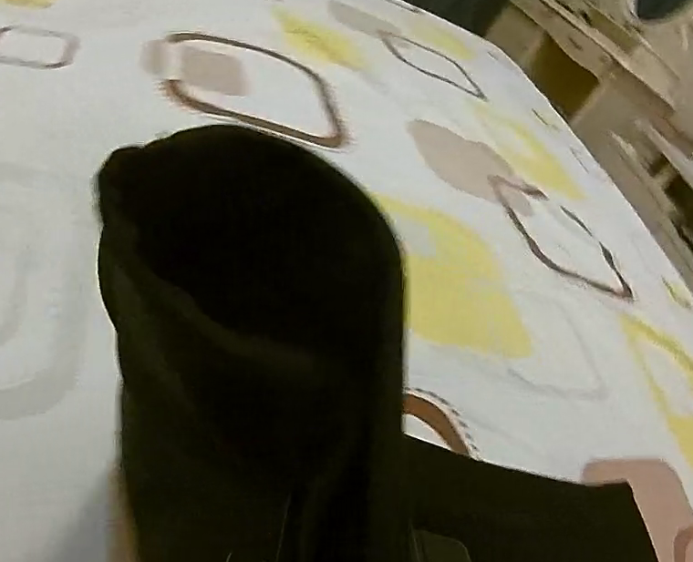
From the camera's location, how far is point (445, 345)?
0.486 metres

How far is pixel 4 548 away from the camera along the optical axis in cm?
21.5

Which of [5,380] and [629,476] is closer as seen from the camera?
[5,380]

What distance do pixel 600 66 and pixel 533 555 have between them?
242.8 cm

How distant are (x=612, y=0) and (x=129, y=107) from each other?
9.984 feet

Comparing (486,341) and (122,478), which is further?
(486,341)

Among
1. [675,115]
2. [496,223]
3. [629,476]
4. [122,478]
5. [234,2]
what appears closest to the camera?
[122,478]

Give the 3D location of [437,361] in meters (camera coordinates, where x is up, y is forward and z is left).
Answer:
(-0.067, 0.467, -0.077)

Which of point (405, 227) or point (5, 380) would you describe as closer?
point (5, 380)

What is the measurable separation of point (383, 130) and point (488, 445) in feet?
1.542

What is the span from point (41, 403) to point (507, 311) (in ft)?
1.490

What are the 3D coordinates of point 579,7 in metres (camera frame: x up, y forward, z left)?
(1.545, 2.637, -1.258)

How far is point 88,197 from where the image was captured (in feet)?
1.346

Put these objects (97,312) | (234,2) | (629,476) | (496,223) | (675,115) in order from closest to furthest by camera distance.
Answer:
(97,312) → (629,476) → (496,223) → (234,2) → (675,115)

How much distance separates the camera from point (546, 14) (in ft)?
8.346

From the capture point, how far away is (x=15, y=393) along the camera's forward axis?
0.907 ft

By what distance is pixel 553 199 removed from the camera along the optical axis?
887 mm

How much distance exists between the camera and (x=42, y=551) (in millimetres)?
224

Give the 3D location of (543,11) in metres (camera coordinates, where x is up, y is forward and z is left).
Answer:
(1.446, 2.575, -1.012)

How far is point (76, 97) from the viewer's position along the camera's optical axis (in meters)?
0.496

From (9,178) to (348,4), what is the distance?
1.041 m

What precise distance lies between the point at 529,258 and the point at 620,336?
6.40 inches

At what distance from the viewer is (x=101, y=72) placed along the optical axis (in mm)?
548
